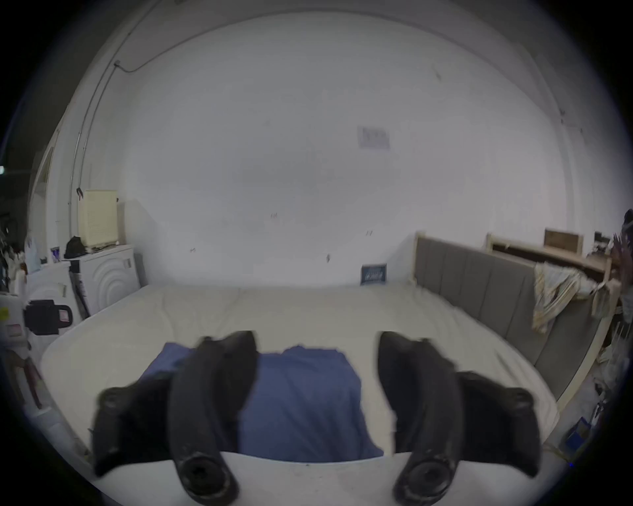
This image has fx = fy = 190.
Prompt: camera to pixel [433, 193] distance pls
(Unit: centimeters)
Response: The depth is 114.2 centimeters.

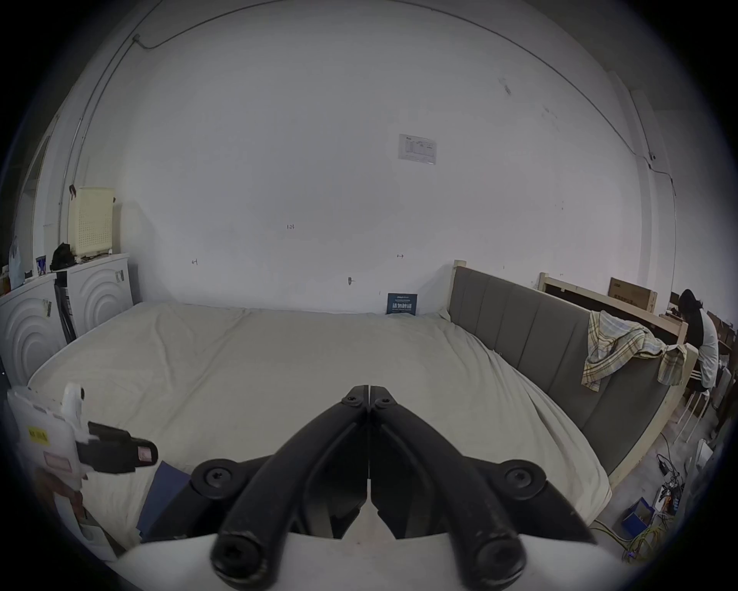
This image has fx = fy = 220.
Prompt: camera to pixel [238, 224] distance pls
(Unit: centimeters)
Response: The depth is 104.9 centimeters.

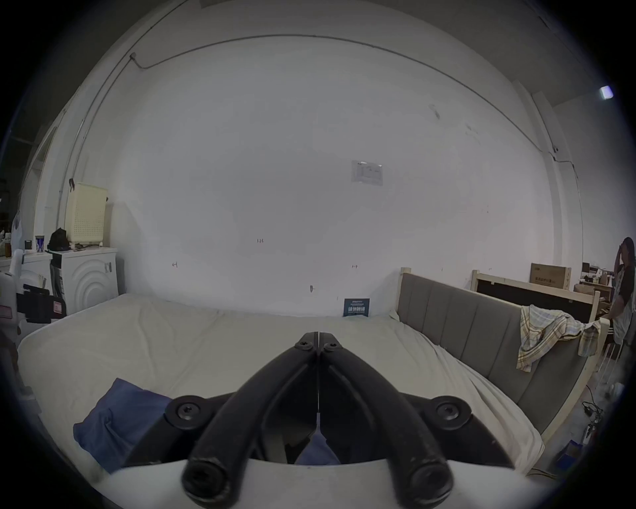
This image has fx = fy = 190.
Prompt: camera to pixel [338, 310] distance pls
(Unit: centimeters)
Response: The depth is 120.7 centimeters.

